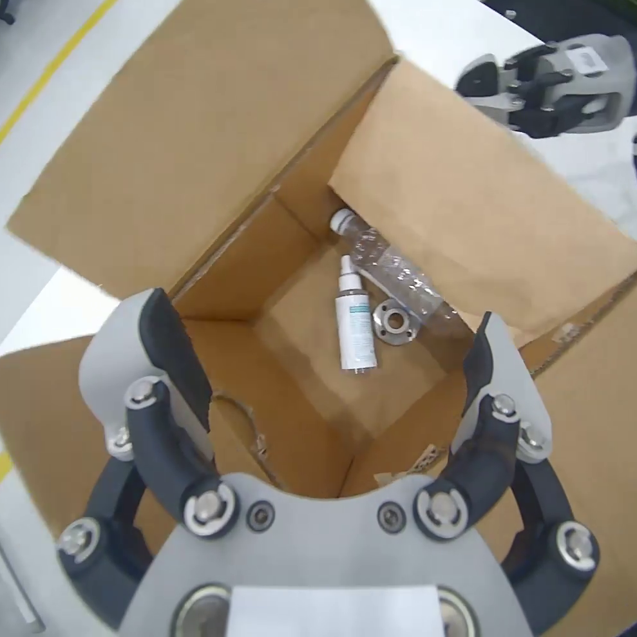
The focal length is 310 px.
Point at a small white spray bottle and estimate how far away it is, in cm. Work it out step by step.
Location: (355, 324)
Edge pixels: (346, 254), (360, 371)
Span in pixels = sqrt((360 - 346)^2 + (371 - 254)^2) = 118 px
True span: about 13.5 cm
Distance = focal length * true span / span in pixels = 310 * 13.5 / 118 = 35.5 cm
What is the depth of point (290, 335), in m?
0.403
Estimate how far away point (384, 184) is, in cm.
26.8
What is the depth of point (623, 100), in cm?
18.5
